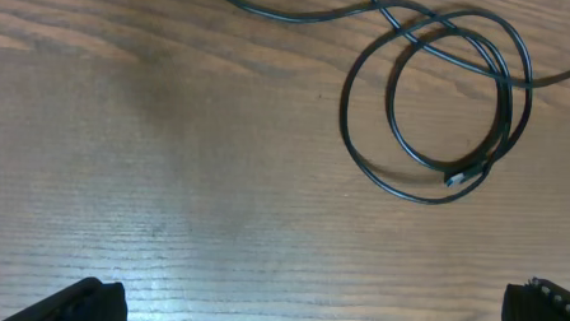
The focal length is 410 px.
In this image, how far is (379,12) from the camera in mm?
312

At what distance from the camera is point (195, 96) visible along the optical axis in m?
0.281

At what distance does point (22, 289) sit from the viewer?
259 millimetres

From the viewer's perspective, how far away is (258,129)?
0.292m

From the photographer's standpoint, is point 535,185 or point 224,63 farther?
point 535,185

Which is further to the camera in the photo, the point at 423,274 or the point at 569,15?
the point at 569,15

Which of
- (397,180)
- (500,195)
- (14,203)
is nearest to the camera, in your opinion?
(14,203)

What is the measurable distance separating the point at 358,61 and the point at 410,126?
0.066 m

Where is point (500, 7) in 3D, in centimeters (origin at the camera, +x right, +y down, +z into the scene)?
(18.5, -13.2, 33.9)

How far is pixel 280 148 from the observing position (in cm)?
29.6

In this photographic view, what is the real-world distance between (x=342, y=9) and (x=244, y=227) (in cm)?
17.4

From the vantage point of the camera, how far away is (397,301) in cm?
32.0

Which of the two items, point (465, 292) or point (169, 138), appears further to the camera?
point (465, 292)

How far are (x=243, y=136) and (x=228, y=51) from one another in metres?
0.059

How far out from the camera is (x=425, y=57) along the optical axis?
32.2 cm

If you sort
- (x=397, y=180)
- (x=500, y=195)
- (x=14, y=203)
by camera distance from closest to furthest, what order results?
(x=14, y=203), (x=397, y=180), (x=500, y=195)

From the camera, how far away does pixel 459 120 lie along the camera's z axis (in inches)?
13.02

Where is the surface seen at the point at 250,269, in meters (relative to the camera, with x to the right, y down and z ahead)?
(-0.024, 0.076, 0.292)

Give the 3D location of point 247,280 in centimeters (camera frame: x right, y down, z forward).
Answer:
(-2.5, 8.4, 29.2)

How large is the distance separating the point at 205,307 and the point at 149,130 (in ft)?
0.407

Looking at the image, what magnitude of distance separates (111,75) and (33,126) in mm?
54

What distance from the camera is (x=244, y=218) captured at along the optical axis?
29.0cm

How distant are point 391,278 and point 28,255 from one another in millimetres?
246
